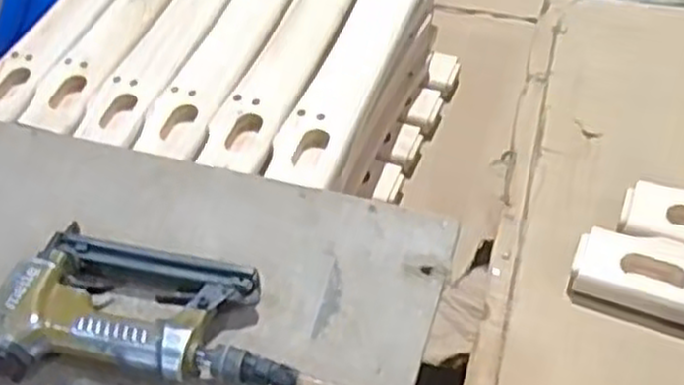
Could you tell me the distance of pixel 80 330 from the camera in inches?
21.82

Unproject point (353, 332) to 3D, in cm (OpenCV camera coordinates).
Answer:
(0.9, 10.6, 58.1)

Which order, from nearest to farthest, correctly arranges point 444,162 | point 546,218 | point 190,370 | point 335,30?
point 190,370 < point 546,218 < point 335,30 < point 444,162

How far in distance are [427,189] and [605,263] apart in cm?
28.0

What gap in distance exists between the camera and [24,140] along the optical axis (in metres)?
0.718

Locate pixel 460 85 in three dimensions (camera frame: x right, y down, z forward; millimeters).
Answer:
(162, -149, 1089)

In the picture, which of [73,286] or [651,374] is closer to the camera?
[73,286]

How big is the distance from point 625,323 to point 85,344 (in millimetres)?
478

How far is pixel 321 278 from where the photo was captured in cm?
61.2

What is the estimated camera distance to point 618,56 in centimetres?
96.1

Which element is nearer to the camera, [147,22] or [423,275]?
[423,275]

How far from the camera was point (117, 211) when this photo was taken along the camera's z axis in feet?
2.239

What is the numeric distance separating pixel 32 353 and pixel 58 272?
0.238ft

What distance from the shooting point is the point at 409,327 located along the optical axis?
0.581 m

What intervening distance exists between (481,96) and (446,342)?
15.59 inches

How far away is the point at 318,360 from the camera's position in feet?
1.875

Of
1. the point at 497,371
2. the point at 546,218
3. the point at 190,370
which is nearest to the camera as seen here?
the point at 190,370

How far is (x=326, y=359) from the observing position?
571mm

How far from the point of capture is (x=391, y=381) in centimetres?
54.9

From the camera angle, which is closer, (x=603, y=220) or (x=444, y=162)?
(x=603, y=220)

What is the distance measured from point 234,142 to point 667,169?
1.518 feet

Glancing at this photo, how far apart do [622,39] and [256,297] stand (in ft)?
2.070

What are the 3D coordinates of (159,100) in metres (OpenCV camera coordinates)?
(-0.200, -0.101, 0.828)
